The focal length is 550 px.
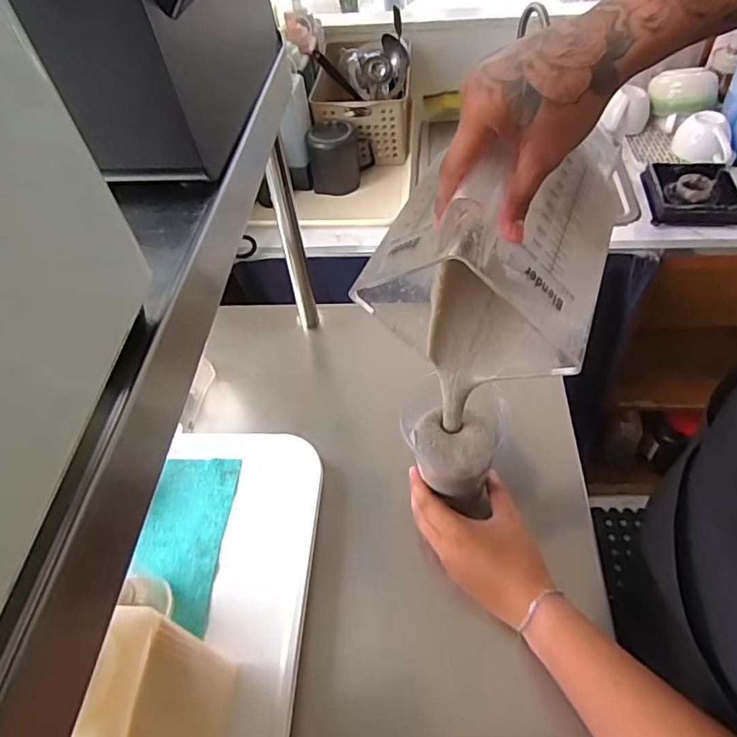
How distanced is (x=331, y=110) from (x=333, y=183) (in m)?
0.13

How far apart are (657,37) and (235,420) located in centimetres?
59.6

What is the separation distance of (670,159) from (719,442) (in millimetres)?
743

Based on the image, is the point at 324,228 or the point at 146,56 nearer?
the point at 146,56

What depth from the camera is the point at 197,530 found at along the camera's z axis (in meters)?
0.59

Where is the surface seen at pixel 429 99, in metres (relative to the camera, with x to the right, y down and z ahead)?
(0.126, -0.554, 1.057)

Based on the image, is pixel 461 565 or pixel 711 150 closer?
pixel 461 565

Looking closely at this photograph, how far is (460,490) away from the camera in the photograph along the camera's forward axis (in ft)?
1.72

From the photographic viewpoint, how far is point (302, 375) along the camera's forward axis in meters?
0.72

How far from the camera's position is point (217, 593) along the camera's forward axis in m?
0.56

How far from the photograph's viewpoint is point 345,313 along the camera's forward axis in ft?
2.48

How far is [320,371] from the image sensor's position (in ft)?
2.40

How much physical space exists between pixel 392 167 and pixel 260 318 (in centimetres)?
42.0

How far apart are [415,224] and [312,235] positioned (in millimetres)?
519

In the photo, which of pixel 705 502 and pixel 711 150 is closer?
pixel 705 502

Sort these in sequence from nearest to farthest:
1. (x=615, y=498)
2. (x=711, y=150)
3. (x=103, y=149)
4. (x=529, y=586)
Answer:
(x=103, y=149), (x=529, y=586), (x=711, y=150), (x=615, y=498)

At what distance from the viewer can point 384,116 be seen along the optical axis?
0.91 metres

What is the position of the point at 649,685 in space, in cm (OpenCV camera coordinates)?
(19.1, 21.1, 38.9)

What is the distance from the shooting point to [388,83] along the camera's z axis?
0.90 metres

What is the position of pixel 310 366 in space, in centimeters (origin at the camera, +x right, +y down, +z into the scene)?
(-7.5, -0.6, 72.7)

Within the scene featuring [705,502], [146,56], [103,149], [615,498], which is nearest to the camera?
[146,56]

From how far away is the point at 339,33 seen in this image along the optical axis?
3.405ft
